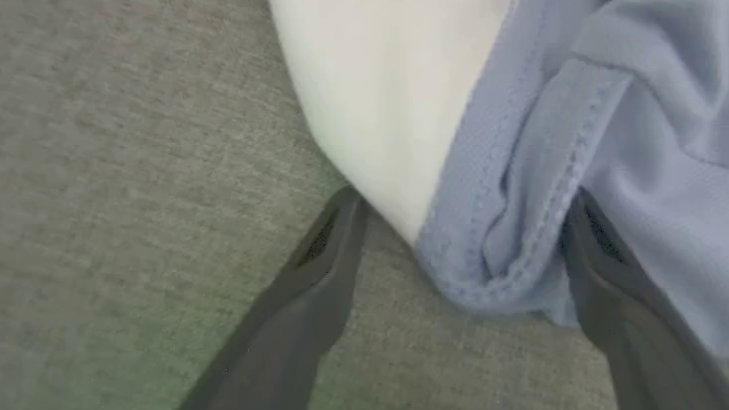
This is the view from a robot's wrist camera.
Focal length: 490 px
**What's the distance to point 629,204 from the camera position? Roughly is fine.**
Looks like 95 millimeters.

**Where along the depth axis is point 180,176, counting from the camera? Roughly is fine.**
I'd estimate 99 millimeters.

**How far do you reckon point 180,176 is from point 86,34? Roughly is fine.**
Around 37 millimeters.

